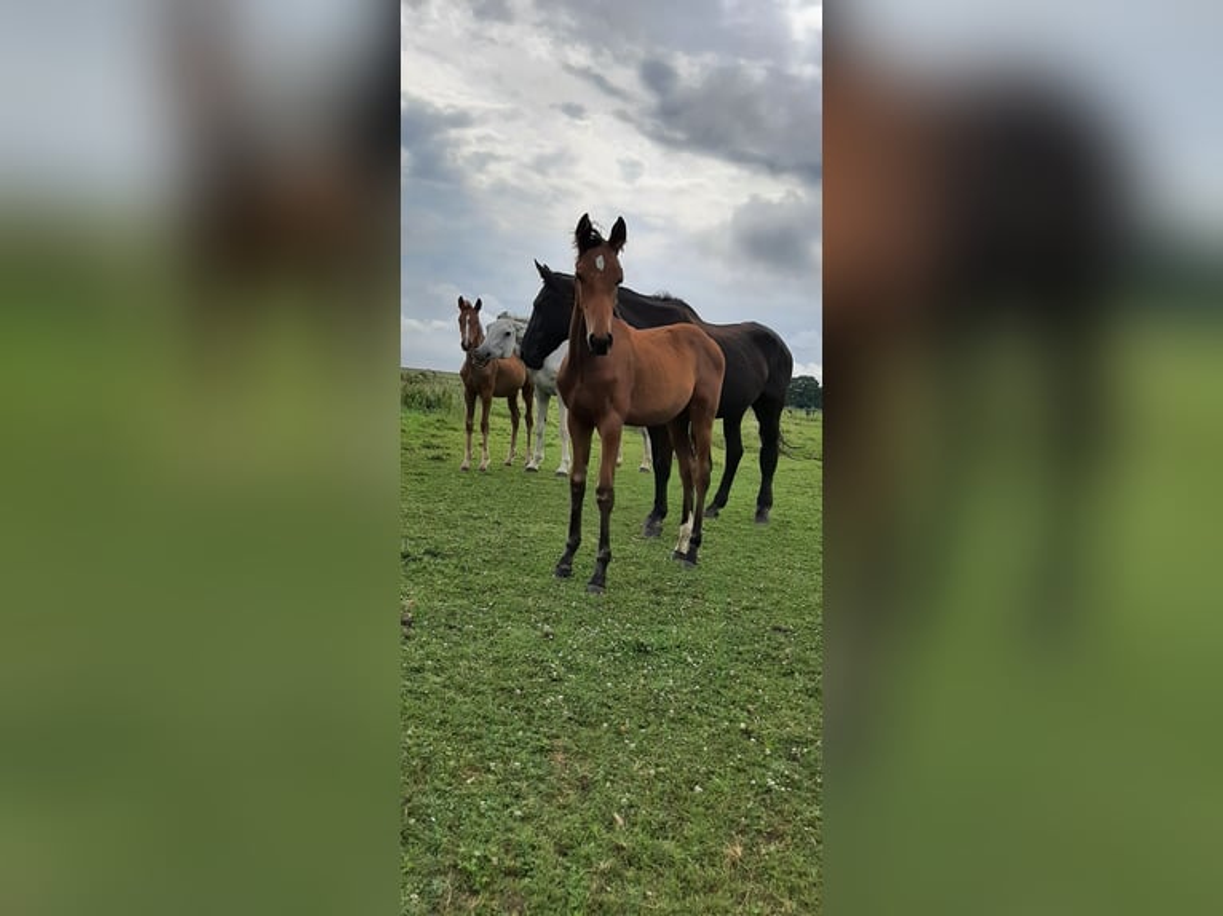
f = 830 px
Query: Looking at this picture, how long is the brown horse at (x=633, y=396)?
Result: 1.46 metres
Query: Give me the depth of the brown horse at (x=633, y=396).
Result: 3.56 metres
